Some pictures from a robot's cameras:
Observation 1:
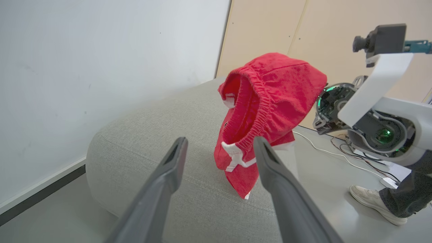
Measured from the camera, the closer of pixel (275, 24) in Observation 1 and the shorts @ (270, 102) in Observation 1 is the shorts @ (270, 102) in Observation 1.
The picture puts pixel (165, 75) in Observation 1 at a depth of 95.1cm.
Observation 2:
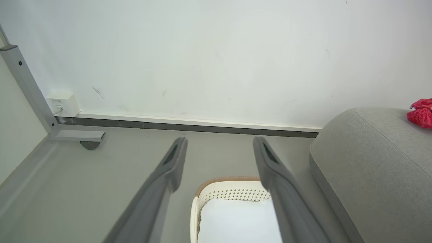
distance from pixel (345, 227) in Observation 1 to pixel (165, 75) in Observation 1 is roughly 117.1cm
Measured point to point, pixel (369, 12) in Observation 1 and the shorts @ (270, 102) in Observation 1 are 151.5cm apart.
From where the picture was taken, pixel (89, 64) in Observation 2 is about 59.3cm away.
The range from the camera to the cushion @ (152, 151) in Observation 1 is 38.2cm.
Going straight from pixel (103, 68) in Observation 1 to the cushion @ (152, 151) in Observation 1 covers 44.2cm.
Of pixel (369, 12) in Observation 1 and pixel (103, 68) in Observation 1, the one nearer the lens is pixel (103, 68) in Observation 1.
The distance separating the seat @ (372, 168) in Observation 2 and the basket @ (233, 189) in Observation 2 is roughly 37.5cm.
